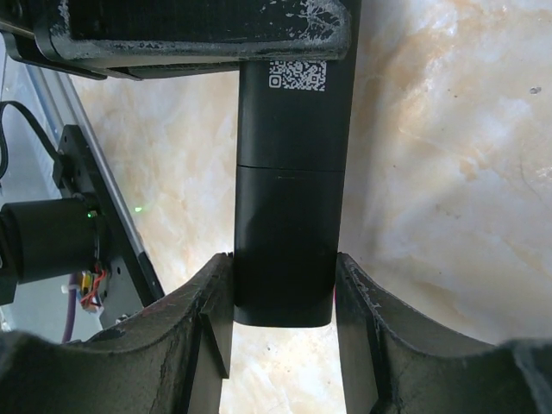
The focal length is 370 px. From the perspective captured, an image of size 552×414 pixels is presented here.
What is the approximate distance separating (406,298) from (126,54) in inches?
4.87

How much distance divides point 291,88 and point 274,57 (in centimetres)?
1.4

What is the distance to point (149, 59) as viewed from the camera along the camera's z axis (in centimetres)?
10.7

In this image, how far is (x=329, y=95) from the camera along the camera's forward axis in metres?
0.127

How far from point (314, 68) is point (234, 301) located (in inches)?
3.37

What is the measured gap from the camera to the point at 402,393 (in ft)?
0.196

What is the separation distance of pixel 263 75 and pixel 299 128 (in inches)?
0.84

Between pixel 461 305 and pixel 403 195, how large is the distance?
0.143 feet

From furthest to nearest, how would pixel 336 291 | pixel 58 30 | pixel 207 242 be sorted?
pixel 207 242 > pixel 336 291 > pixel 58 30

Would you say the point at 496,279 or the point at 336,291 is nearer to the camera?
the point at 496,279

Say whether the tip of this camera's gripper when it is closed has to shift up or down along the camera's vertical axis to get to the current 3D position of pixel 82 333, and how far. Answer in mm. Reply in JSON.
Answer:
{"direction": "down", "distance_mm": 109}

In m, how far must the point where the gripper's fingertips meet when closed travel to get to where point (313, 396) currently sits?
0.080

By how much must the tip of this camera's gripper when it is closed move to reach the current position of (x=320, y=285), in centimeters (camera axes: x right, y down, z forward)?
(1.3, 0.8, -0.9)

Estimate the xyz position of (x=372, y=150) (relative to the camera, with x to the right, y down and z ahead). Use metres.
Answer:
(0.037, -0.022, 0.143)

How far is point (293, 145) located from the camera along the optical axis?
0.428 ft

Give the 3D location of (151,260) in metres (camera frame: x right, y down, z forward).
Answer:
(-0.093, 0.040, 0.284)

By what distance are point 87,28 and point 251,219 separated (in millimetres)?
75

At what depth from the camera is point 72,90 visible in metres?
0.352

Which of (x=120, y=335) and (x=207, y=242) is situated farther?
(x=207, y=242)

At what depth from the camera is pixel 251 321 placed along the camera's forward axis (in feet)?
0.467

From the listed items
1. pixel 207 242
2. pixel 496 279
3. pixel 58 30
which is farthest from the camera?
pixel 207 242

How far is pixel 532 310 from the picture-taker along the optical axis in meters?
0.110

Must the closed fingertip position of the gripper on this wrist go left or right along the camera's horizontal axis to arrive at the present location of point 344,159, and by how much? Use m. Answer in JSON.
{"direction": "right", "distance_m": 0.021}

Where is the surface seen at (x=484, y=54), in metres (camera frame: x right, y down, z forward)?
(0.065, -0.047, 0.112)

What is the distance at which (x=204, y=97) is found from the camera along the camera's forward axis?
21.4 centimetres

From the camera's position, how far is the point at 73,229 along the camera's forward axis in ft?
0.963

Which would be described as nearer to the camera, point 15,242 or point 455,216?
point 455,216
